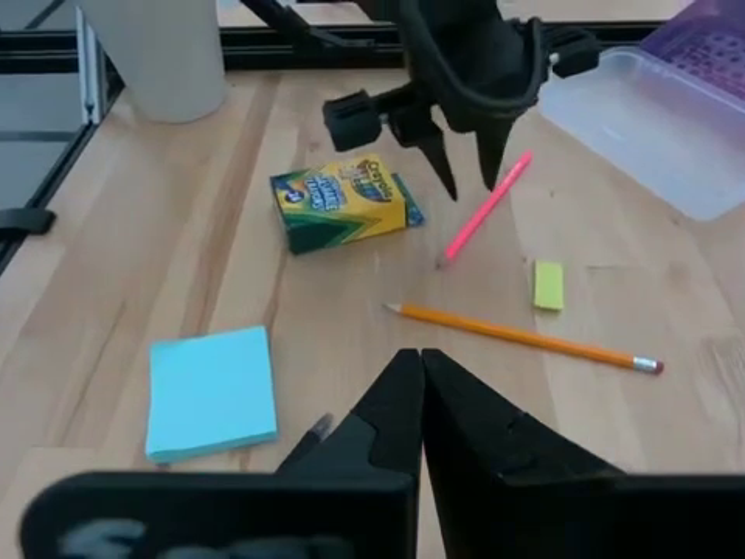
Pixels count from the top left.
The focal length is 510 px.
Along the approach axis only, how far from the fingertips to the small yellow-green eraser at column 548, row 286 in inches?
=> 9.8
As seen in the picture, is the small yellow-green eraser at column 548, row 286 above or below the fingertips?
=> above
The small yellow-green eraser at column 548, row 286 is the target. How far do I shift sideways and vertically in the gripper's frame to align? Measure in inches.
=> right by 4.8; down by 3.0
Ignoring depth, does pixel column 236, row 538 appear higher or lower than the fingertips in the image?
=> lower
